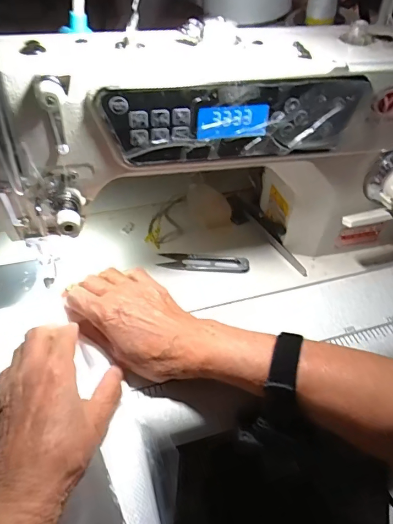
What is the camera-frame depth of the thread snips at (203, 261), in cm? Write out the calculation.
Edges: (158, 263), (249, 269)
Real size across the line of sight ~ 10.1 cm
Apparent size = sqrt((249 - 158)**2 + (269 - 263)**2) = 91 px
Focal length ~ 410 px
Distance from the camera = focal length * real size / apparent size = 410 * 10.1 / 91 = 45.5 cm
